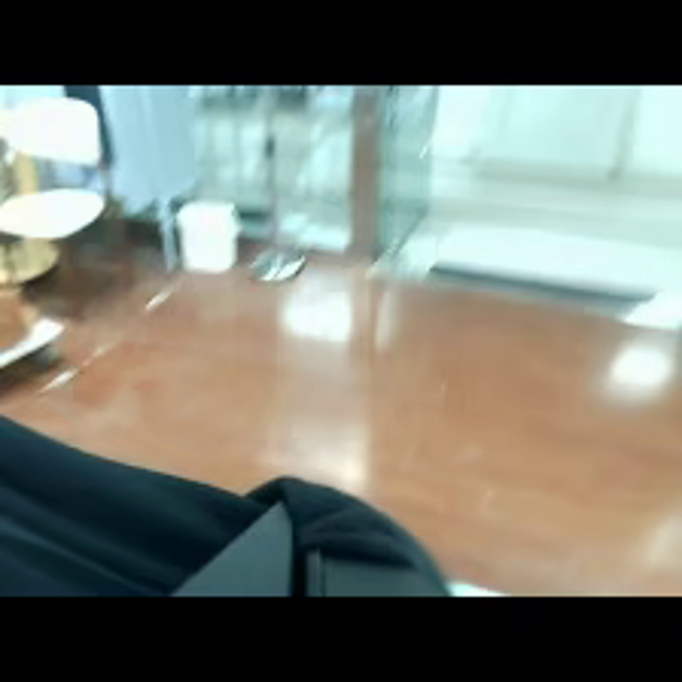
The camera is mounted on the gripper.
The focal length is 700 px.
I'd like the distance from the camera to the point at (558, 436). 1098 mm
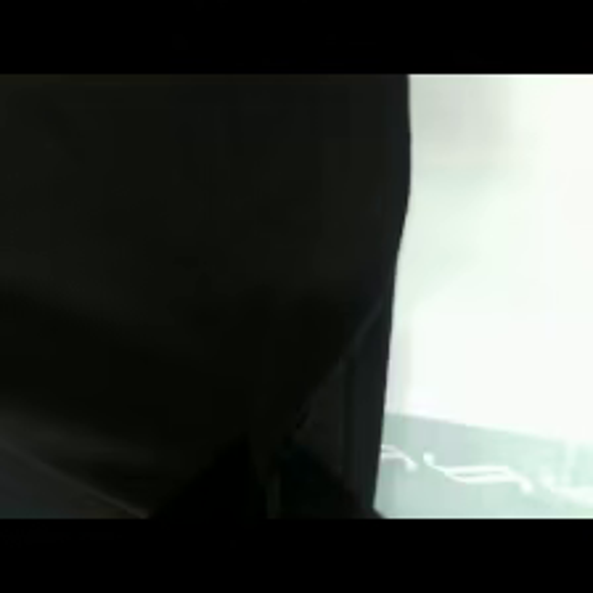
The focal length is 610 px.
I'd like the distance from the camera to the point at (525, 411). 187 mm
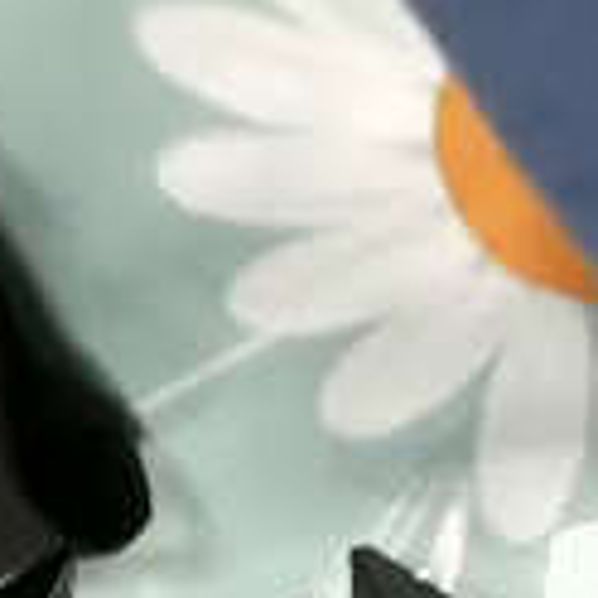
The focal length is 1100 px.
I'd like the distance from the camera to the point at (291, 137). 159 mm
